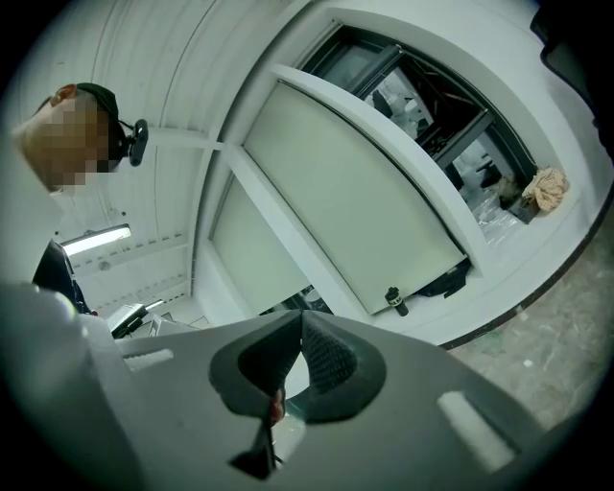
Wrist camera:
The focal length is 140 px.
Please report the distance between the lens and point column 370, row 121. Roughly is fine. Approximately 544 mm.
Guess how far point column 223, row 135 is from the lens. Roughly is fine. Approximately 1154 mm.
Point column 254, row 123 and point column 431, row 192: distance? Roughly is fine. Approximately 1480 mm.
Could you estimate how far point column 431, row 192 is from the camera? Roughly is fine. Approximately 512 mm.
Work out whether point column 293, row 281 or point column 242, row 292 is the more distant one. Point column 242, row 292.
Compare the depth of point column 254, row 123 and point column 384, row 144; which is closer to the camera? Point column 384, row 144.
